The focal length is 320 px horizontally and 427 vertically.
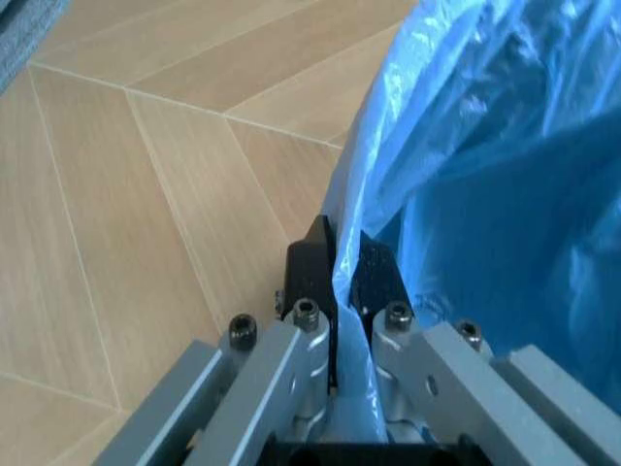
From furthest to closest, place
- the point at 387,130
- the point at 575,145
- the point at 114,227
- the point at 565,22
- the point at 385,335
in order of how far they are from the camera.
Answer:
the point at 114,227, the point at 575,145, the point at 565,22, the point at 387,130, the point at 385,335

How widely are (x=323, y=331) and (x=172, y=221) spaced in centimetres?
48.4

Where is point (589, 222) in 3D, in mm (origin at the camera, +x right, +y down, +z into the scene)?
(177, -6, 198)

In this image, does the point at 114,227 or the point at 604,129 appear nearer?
the point at 604,129

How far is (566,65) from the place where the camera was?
0.533ft

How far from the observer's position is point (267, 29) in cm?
70.7

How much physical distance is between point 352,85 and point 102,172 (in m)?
0.491

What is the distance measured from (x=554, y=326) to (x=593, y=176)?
84 mm

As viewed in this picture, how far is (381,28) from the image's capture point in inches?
28.92

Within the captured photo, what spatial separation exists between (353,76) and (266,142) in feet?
0.751

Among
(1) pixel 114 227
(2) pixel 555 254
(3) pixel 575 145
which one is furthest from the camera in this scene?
(1) pixel 114 227

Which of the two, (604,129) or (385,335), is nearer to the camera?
(385,335)

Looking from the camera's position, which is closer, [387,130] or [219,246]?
[387,130]

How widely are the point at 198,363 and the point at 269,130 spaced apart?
548 mm

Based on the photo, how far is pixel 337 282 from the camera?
4.04 inches

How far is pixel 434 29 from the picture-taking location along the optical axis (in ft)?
0.414

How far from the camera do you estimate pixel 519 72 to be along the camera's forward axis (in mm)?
167

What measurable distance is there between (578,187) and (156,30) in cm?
76.7

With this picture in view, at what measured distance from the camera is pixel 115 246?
1.619ft

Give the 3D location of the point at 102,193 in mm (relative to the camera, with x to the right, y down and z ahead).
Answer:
(-351, -52, 525)

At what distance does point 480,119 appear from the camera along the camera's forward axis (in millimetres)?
185

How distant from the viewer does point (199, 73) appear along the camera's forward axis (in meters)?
0.643

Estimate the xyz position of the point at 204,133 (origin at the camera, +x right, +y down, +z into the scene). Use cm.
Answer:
(-19.9, -14.2, 58.7)
